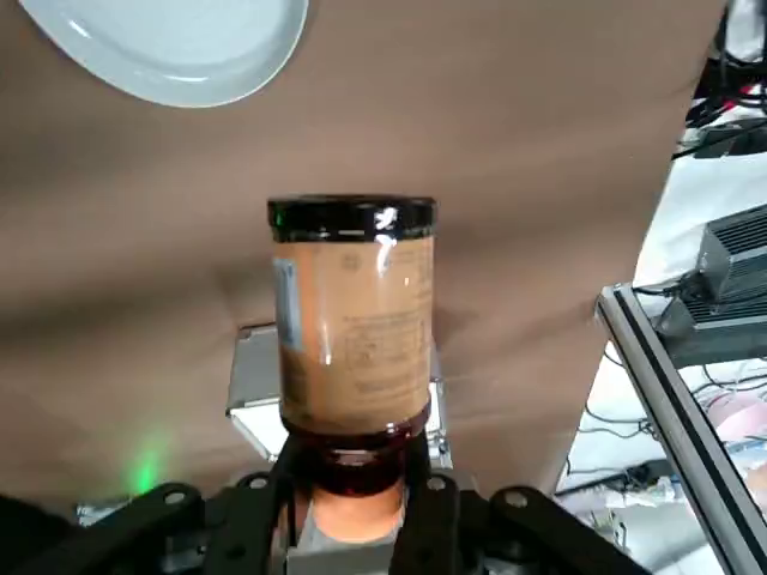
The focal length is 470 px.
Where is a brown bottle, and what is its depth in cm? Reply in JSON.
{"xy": [352, 254], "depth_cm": 10.4}
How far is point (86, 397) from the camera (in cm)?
68.8
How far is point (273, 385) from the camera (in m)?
0.537
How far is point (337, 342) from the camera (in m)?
0.109
